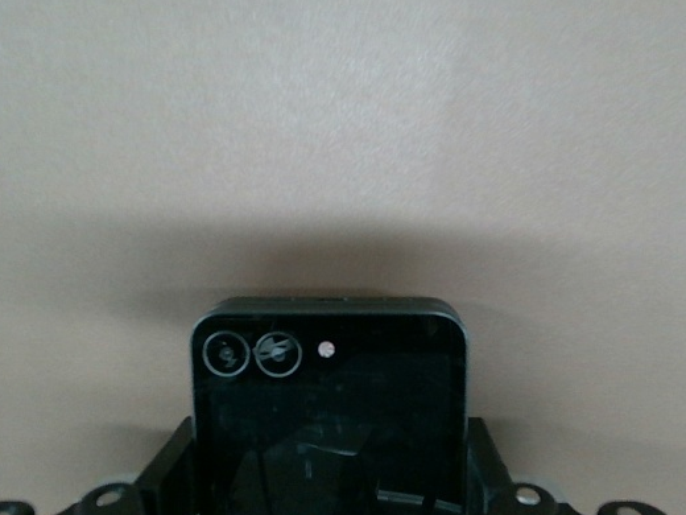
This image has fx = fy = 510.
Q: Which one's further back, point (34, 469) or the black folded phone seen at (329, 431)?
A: Point (34, 469) is the farther one.
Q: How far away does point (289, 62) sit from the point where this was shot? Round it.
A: Close to 6 inches.
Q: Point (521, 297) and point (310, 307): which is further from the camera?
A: That would be point (521, 297).
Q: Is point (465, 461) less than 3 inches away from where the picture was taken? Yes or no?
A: no
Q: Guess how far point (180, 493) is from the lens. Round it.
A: Roughly 5 inches.
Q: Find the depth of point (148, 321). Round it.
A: Somewhere near 6 inches.
